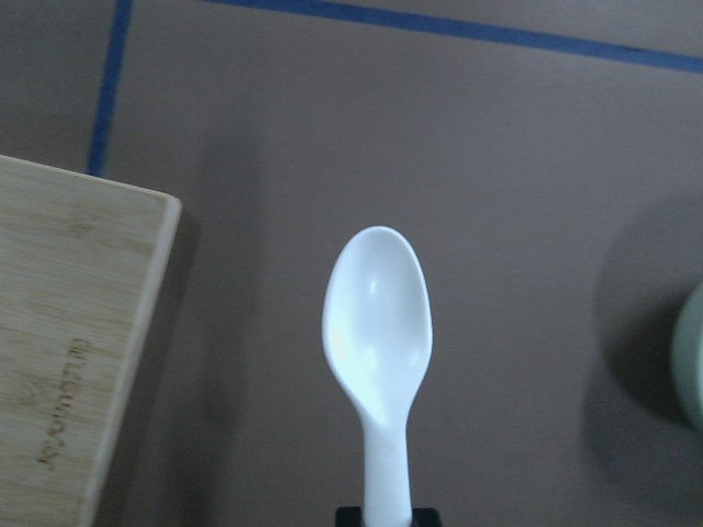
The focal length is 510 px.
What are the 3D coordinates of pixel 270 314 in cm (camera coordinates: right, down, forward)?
(-5.0, 2.9, 31.2)

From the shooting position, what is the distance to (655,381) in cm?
32.5

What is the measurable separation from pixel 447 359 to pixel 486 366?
0.081 ft

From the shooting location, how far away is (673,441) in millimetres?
324

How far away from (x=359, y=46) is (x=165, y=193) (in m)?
0.149

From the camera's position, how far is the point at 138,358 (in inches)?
11.66

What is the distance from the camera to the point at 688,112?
1.088 ft

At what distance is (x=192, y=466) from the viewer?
0.305 m

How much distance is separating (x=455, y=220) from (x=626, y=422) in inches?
6.62

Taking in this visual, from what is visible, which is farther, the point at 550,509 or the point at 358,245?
the point at 550,509

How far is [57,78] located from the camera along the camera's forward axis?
0.305 metres

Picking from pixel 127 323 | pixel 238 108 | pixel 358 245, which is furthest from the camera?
pixel 238 108

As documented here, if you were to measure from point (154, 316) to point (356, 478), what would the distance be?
0.512ft

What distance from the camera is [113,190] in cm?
28.9

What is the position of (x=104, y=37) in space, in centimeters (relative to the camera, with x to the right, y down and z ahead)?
(-14.9, -13.8, 30.7)

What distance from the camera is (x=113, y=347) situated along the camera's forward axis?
11.34 inches

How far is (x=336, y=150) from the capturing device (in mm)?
317

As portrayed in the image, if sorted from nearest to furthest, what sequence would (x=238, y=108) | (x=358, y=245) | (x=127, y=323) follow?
(x=358, y=245), (x=127, y=323), (x=238, y=108)

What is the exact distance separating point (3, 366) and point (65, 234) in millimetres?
81

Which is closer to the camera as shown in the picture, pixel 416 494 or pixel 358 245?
pixel 358 245

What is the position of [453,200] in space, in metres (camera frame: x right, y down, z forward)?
(0.063, -0.041, 0.319)

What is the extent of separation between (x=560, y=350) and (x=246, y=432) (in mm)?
201

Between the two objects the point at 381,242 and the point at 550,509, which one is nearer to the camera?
the point at 381,242
